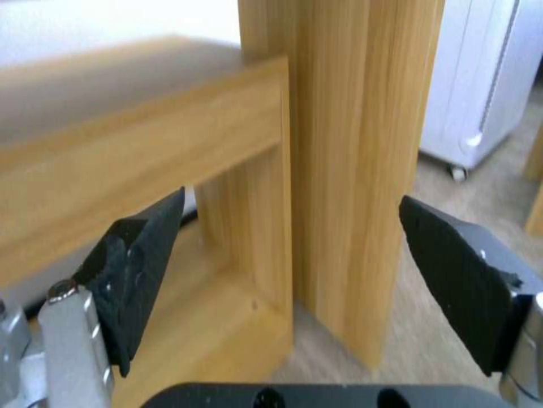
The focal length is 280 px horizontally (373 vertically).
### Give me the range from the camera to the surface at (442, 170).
45.1 in.

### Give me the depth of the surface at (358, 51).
14.9 in.

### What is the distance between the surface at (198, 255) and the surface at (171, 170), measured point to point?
20.7 in.

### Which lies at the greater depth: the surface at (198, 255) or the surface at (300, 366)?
The surface at (198, 255).

